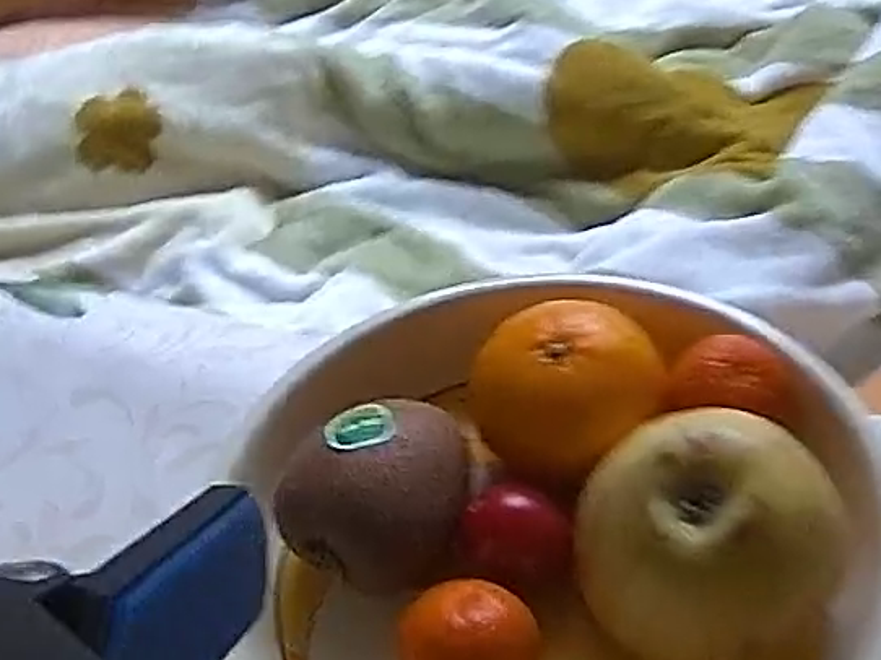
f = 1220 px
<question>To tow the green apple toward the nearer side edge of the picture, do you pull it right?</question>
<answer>Yes.</answer>
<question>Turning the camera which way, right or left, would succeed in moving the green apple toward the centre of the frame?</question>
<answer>Right.</answer>
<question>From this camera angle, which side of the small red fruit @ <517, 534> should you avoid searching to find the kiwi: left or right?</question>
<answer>Right.</answer>
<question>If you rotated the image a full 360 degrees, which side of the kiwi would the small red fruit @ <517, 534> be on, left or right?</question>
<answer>Right.</answer>
